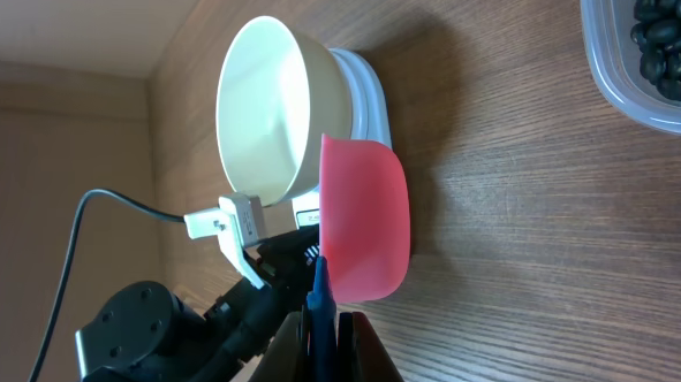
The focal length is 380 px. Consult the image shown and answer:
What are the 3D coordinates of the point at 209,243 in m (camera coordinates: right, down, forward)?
(-0.253, 0.101, 0.711)

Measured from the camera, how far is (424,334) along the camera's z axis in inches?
13.17

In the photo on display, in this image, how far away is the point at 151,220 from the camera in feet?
3.214

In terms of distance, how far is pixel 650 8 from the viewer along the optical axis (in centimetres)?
16.7

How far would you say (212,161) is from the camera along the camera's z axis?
0.676 metres

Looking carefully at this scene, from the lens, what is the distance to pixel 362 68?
34.2cm

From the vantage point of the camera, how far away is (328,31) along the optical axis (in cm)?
40.9

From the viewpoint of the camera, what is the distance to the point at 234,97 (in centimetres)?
39.3

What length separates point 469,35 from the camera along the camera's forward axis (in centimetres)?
28.5

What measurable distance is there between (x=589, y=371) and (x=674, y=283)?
76mm

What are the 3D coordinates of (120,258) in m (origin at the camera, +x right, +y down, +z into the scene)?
(-0.562, 0.172, 0.928)

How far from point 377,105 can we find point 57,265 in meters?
0.899

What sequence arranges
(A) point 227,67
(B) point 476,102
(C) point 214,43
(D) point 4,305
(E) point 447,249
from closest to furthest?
1. (B) point 476,102
2. (E) point 447,249
3. (A) point 227,67
4. (C) point 214,43
5. (D) point 4,305

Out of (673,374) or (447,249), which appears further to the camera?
(447,249)

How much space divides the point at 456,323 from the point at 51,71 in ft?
3.396

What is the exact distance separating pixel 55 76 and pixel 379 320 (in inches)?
37.79

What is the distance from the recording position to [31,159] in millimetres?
828

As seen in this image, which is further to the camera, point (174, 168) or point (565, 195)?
point (174, 168)

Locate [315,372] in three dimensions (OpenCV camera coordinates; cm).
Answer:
(-0.5, 3.7, 7.6)

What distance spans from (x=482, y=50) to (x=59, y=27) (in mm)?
814

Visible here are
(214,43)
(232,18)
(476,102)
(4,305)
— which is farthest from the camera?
(4,305)

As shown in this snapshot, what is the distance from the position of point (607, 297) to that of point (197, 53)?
71.6 centimetres

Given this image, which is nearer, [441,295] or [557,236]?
[557,236]
